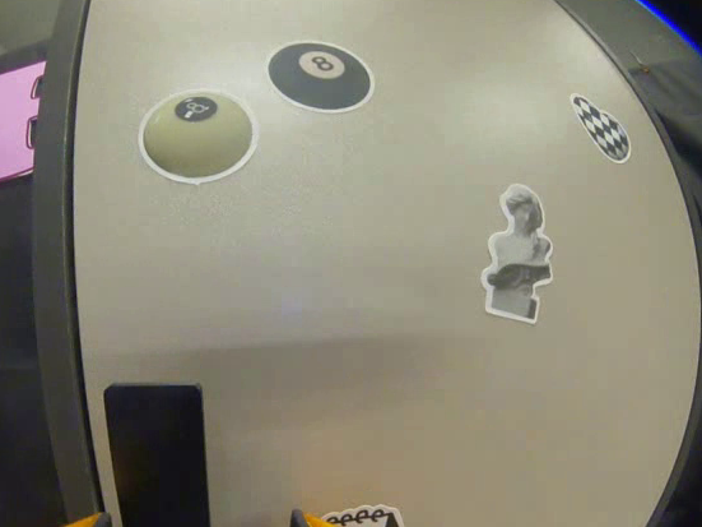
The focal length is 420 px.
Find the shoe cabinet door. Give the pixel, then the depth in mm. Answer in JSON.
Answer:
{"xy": [391, 391], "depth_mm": 149}

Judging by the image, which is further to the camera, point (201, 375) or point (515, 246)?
point (515, 246)

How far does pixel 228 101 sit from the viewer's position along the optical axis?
155 millimetres

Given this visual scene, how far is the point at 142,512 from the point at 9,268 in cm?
59.4

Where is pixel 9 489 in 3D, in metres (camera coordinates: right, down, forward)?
(-0.516, 0.392, 0.393)

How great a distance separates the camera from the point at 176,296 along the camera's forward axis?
0.136m

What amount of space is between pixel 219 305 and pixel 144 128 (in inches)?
3.47

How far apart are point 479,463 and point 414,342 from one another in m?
0.069

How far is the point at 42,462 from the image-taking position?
424 mm

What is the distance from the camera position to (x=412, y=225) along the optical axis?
161 mm

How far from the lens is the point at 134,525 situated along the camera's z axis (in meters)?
0.112

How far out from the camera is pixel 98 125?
0.467 ft

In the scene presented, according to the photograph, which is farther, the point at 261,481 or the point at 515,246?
the point at 515,246

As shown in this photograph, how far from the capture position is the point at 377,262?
155 millimetres

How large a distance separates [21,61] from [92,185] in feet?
2.831

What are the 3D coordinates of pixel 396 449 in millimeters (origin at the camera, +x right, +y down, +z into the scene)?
(22, 79, 147)

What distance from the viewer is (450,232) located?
164 millimetres

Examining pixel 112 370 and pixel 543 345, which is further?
pixel 543 345
